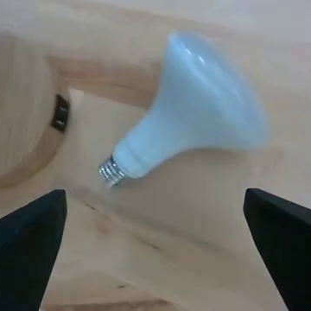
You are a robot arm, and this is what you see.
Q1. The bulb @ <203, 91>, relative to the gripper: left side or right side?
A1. Right

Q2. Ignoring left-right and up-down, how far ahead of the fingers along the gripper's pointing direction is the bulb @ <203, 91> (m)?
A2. 0.062 m

